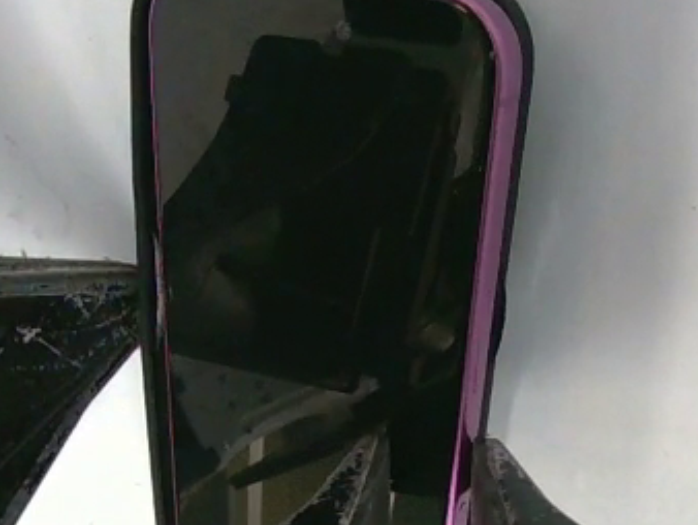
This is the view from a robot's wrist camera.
The distance from the fingertips to the phone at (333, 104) is six centimetres.
